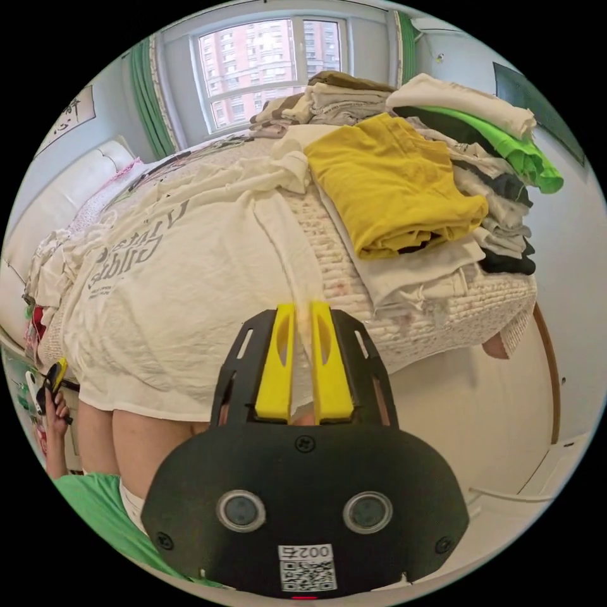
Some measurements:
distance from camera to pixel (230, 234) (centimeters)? Somewhere near 22.7 cm.
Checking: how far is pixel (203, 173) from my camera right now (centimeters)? I'd estimate 34.5 cm.
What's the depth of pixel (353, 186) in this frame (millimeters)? It's 166 mm away.
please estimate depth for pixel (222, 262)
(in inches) About 8.2 in from the camera.
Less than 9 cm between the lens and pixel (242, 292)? No.
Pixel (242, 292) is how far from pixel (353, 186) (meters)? roughly 0.173 m
